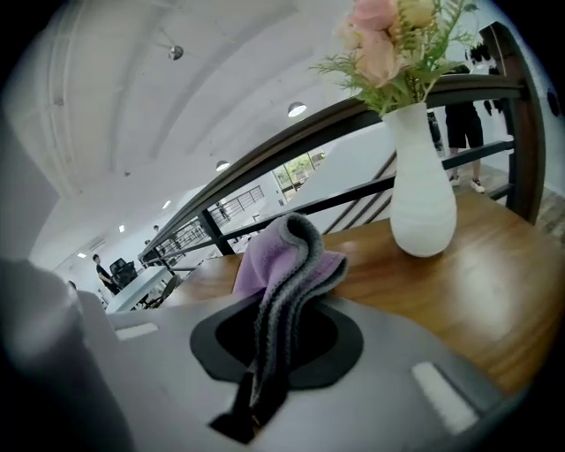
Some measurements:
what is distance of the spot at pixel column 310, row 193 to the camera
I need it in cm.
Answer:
185.4
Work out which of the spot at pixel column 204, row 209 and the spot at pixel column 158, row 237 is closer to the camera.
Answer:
spot at pixel column 204, row 209
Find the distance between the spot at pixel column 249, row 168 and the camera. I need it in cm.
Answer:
43.2
